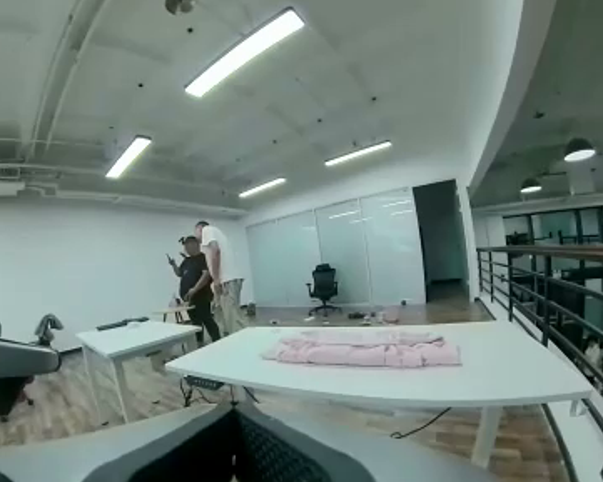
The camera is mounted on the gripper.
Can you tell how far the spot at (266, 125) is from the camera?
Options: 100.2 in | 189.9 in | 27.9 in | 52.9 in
189.9 in

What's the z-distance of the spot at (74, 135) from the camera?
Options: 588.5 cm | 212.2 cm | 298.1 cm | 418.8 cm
298.1 cm

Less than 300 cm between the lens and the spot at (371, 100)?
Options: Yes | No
No

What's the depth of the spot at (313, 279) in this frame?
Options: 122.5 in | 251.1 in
251.1 in

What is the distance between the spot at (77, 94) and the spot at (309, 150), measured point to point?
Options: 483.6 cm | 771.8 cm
483.6 cm

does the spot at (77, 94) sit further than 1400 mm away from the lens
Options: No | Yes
Yes

